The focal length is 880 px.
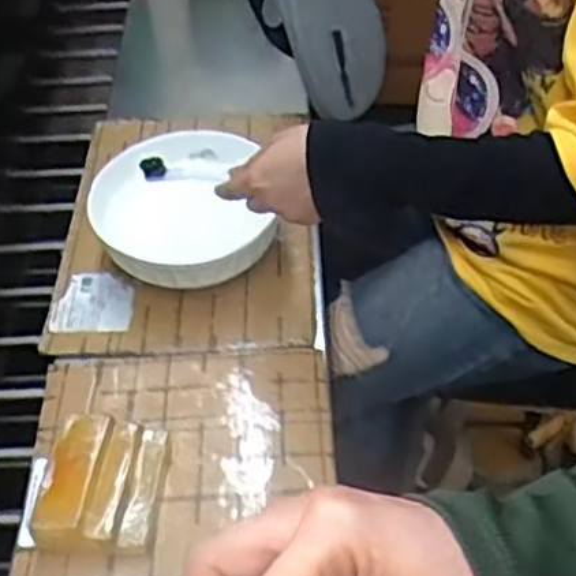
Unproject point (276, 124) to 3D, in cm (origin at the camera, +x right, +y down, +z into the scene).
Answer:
(-1.3, -18.6, 99.7)

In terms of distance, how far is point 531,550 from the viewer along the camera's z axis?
0.907 ft

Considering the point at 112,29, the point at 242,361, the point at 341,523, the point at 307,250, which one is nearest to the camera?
the point at 341,523

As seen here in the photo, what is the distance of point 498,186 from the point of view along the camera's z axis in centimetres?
65.8

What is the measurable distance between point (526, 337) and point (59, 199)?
0.533 m

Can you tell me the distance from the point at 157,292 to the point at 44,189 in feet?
0.961

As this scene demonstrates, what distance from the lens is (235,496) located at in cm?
66.2

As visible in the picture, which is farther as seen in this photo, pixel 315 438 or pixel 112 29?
pixel 112 29

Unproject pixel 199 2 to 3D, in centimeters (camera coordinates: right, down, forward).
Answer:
(-12.9, -42.0, 127.7)

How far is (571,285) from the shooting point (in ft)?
2.805

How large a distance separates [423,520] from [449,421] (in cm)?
108.1

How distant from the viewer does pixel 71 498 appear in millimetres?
620

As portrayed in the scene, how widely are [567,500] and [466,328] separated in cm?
59.4

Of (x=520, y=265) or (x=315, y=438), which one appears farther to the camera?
(x=520, y=265)

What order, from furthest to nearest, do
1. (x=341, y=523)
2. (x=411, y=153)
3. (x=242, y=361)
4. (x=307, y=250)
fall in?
(x=307, y=250)
(x=242, y=361)
(x=411, y=153)
(x=341, y=523)

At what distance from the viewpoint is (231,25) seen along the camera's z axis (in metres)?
1.236

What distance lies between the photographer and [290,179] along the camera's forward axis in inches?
25.83

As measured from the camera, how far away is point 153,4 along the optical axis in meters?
1.376

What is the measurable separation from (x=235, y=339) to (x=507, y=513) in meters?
0.495

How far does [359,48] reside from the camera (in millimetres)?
846

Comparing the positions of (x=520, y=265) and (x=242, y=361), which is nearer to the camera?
(x=242, y=361)

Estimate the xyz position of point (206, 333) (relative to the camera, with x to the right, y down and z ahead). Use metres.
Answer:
(-0.072, 0.040, 0.776)

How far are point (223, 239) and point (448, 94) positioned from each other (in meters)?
0.276
